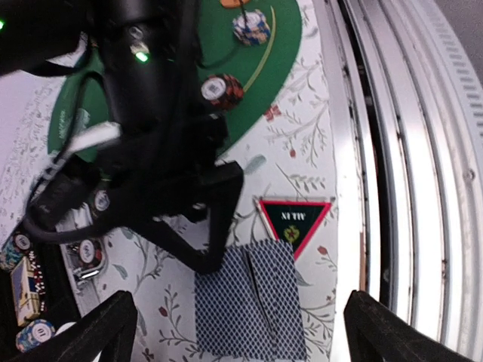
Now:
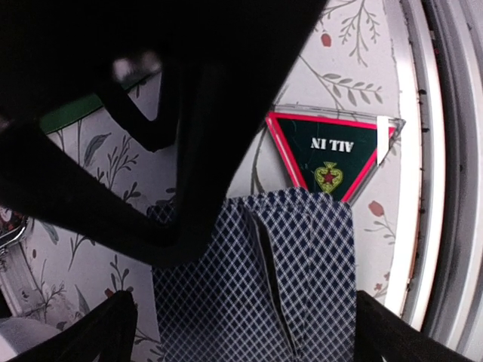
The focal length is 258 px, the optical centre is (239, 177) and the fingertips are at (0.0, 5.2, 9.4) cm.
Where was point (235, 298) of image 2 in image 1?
[239, 298]
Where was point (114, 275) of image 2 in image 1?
[166, 297]
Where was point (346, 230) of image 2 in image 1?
[291, 257]
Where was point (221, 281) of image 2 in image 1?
[232, 289]
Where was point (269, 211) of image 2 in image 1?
[256, 250]
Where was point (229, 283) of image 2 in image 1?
[236, 290]
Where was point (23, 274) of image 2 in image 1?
[93, 301]
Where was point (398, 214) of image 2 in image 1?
[338, 253]
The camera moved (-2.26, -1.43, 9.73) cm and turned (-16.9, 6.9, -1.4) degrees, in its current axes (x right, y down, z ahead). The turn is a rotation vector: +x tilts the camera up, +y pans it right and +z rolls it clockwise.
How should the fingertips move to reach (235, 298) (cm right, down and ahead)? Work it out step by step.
Match in image 1: (239, 298)
Lens distortion: large, but it mostly cancels out here
Corrected for the turn = (239, 298) rotated by (16.9, -6.9, 1.4) degrees = (207, 214)
Shift in y = 214 − 298 = -84 px
Pixels from centre = 214 − 177 = 37 px
Depth = (focal length × move down − pixels from centre × move ahead) ÷ shift = (258 × (-1.43) − 37 × 9.73) ÷ (-84) = (-368.94 − 360.01) ÷ (-84) = -728.95 ÷ (-84) = 8.7 cm
Right of the camera ≈ -0.1 cm
Down from the camera ≈ 4.4 cm
Offset = (right, down, depth) − fingertips = (-0.1, 4.4, 8.7) − (0.0, 5.2, 9.4) = (-0.1, -0.8, -0.7) cm
Between the fingers? maybe
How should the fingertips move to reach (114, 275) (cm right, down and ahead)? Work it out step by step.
Match in image 1: (166, 297)
Lens distortion: too large to triangulate
Depth ≈ 13.3 cm
Right of the camera ≈ -7.4 cm
Down from the camera ≈ 5.8 cm
Offset = (right, down, depth) − fingertips = (-7.4, 5.8, 13.3) − (0.0, 5.2, 9.4) = (-7.4, 0.6, 3.9) cm
Between the fingers? no
